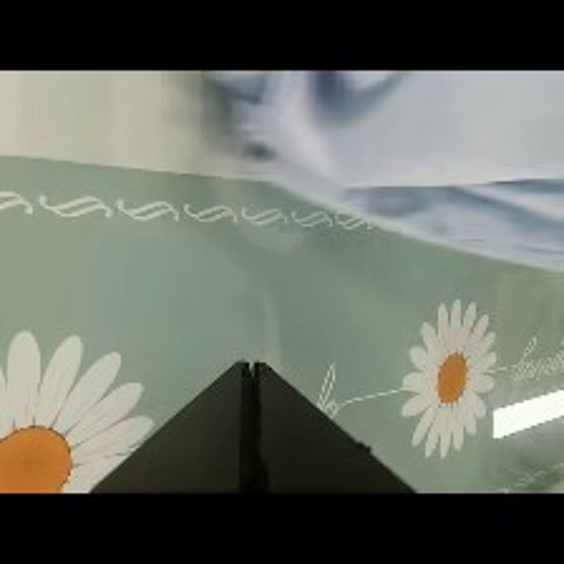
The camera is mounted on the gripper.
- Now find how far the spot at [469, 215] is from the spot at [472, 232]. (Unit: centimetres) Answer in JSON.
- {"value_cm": 1.4}
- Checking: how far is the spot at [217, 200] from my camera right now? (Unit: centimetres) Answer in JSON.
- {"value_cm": 30.5}
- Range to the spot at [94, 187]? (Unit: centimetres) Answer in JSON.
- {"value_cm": 26.4}
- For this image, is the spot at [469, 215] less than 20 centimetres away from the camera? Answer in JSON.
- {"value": false}
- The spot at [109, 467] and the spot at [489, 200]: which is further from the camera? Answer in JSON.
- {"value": "spot at [489, 200]"}
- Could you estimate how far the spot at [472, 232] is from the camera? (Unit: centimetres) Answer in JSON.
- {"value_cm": 44.7}
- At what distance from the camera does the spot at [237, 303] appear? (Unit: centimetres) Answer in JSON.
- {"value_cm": 32.0}
